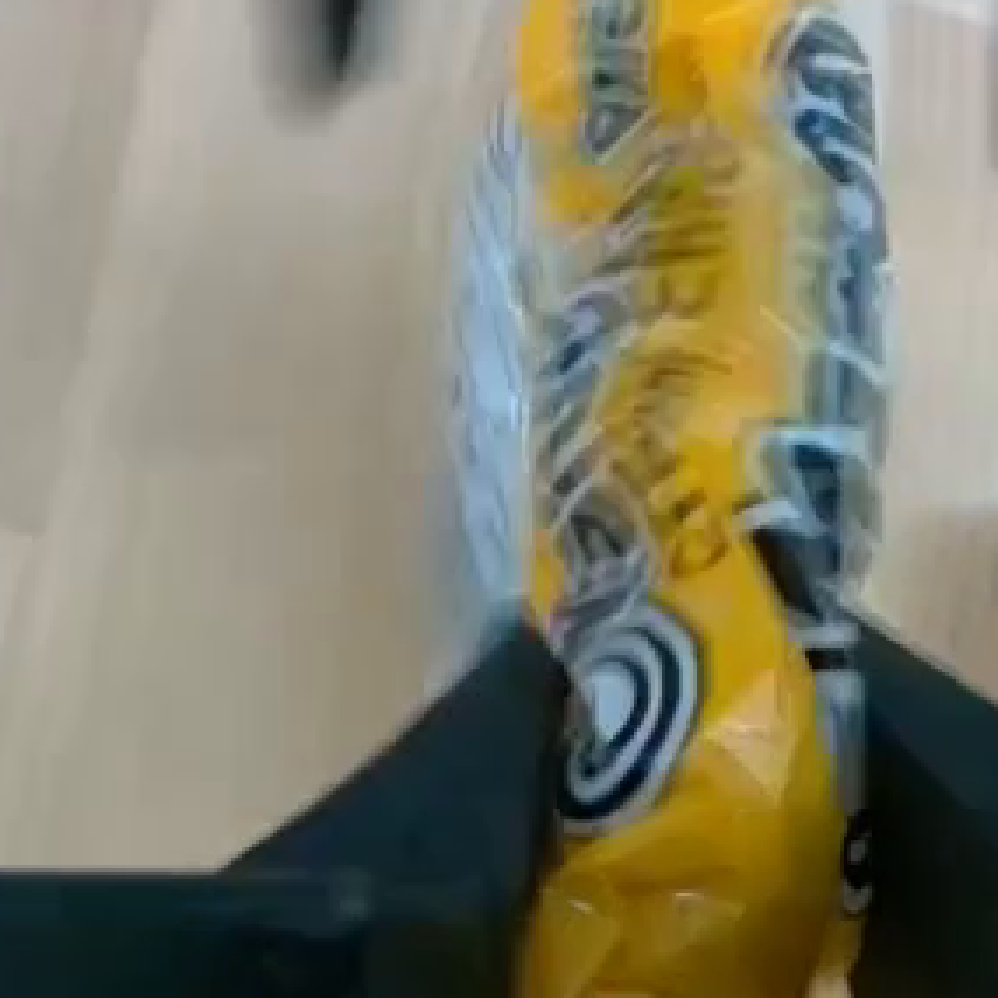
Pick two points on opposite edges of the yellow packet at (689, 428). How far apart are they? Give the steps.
Actual span ≈ 3.0 cm
Opposite edges: (529, 430), (879, 427)
Apparent span = √((879 - 529)² + (430 - 427)²) = 350 px
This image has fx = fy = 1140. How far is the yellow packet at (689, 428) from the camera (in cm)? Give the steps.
Depth = focal length · actual span / apparent span = 1140 · 3.0 / 350 = 9.8 cm
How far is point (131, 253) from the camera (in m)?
0.181
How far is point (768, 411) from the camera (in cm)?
8.9
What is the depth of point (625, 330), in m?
0.098
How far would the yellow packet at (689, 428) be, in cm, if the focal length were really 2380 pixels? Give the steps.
Depth = focal length · actual span / apparent span = 2380 · 3.0 / 350 = 20.4 cm
